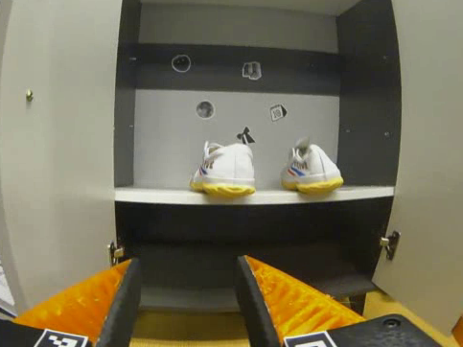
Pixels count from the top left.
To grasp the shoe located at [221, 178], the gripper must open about 69 mm.
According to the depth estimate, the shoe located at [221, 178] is 360 mm from the camera.
